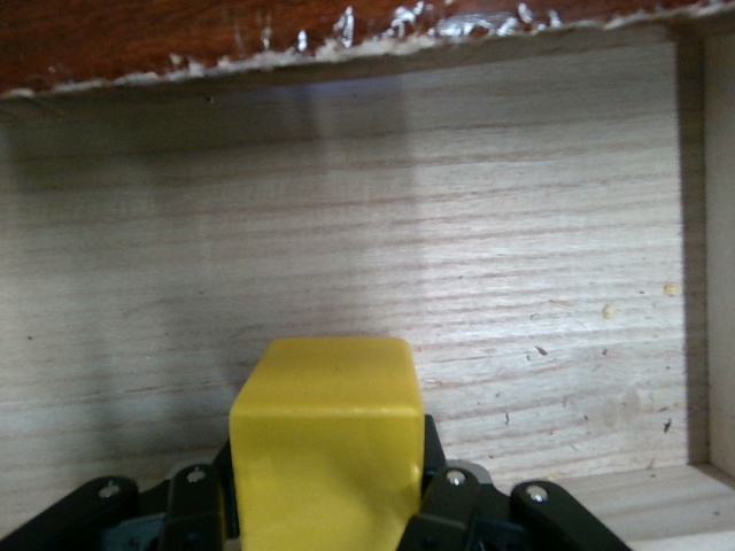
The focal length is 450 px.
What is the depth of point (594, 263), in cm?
17.2
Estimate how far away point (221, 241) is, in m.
0.166
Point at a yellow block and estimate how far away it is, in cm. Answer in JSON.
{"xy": [327, 412], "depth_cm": 10.9}
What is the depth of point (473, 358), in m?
0.174
